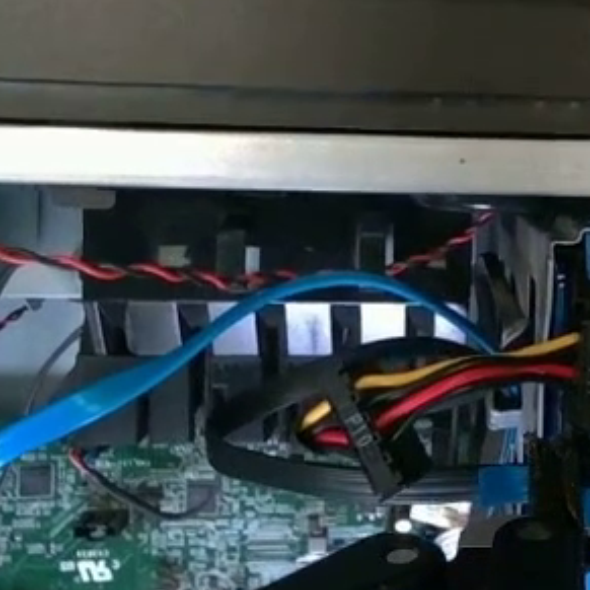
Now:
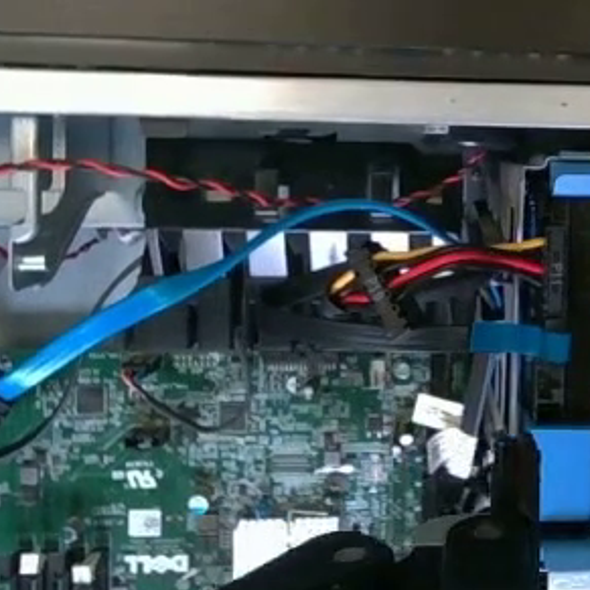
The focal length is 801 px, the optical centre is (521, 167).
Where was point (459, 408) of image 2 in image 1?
[465, 505]
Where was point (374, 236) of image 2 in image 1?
[363, 309]
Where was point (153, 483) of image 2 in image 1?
[108, 575]
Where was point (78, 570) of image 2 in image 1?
out of view
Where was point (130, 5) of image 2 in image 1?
[35, 36]
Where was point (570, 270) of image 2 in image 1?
out of view
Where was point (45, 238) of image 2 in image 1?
out of view
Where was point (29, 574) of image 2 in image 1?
out of view
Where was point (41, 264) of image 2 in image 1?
out of view
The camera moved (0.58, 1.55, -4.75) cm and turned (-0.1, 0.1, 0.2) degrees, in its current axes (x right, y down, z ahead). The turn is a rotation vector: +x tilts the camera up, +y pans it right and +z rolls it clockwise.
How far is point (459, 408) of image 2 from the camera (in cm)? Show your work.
Same point in image 1: (465, 505)
Lens distortion: small
Corrected for the turn = (465, 505) rotated by (0.1, -0.1, -0.2) degrees = (465, 504)
Shift in y = 504 - 408 = 96 px
Pixels from centre = 504 - 167 = 337 px
Depth = (focal length × move down - pixels from centre × move ahead) / shift = (801 × 1.55 - 337 × (-4.75)) / 96 = (1241.55 - (-1600.75)) / 96 = 2842.3 / 96 = 29.6 cm
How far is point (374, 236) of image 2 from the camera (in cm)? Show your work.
Same point in image 1: (363, 309)
Lens distortion: small
Corrected for the turn = (363, 309) rotated by (0.1, -0.1, -0.2) degrees = (362, 308)
Shift in y = 308 - 236 = 72 px
Pixels from centre = 308 - 167 = 141 px
Depth = (focal length × move down - pixels from centre × move ahead) / shift = (801 × 1.55 - 141 × (-4.75)) / 72 = (1241.55 - (-669.75)) / 72 = 1911.3 / 72 = 26.5 cm
